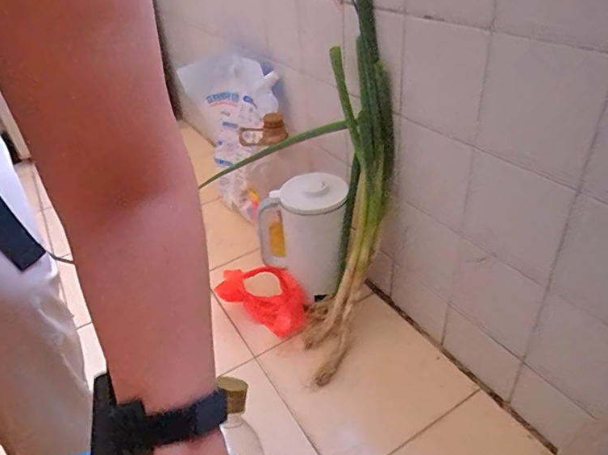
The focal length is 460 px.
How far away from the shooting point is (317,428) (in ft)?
2.54

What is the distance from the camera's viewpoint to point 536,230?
0.61 metres

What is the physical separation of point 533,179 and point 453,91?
187 mm

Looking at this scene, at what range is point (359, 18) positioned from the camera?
0.77 meters

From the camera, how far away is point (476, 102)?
2.148 ft

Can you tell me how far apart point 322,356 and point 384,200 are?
0.33 m

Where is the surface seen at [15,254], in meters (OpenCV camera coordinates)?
(-0.267, 0.026, 0.425)

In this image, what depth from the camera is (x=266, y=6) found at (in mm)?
1047

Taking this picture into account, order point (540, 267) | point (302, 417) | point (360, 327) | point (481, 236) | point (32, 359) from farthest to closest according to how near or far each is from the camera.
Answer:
point (360, 327)
point (302, 417)
point (481, 236)
point (540, 267)
point (32, 359)

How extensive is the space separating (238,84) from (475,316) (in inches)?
35.93

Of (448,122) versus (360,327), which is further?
(360,327)

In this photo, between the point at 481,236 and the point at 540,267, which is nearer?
the point at 540,267

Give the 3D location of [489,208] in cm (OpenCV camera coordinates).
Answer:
(27.3, -2.7, 67.0)

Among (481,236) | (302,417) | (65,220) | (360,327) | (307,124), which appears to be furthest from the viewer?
(307,124)

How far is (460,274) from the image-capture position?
76.5 centimetres

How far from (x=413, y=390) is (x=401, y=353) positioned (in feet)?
0.26

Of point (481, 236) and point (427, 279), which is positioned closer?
point (481, 236)

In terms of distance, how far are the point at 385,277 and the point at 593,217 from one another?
1.694 ft

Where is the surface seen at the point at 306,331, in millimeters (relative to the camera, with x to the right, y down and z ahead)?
(5, 214, 936)

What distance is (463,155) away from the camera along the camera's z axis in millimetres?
681

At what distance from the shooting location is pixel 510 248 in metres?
0.65

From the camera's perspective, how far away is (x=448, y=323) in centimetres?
86.1

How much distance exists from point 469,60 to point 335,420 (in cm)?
60.8
